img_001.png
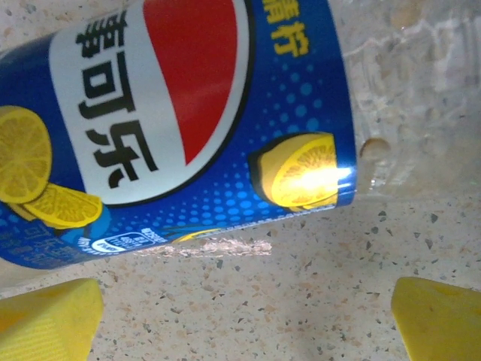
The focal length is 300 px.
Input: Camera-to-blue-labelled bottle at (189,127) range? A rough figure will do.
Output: 5 cm
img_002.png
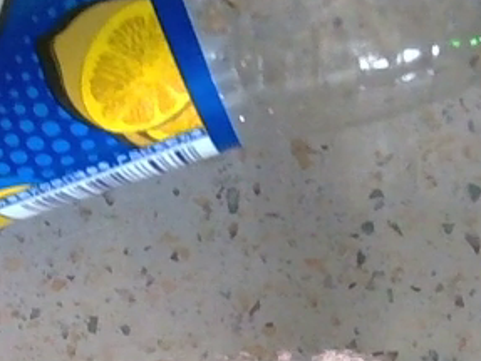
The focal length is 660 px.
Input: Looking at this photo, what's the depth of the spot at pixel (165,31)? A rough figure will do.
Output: 8 cm
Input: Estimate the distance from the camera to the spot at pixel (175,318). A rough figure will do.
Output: 14 cm
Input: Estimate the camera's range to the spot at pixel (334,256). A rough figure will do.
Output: 14 cm
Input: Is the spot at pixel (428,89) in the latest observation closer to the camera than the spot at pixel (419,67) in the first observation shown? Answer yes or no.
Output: no
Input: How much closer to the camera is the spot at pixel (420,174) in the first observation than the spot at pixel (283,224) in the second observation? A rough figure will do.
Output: 3 cm
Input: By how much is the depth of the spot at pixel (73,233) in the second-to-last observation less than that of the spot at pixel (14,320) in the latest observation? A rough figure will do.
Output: 8 cm
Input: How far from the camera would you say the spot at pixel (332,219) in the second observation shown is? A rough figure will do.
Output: 13 cm
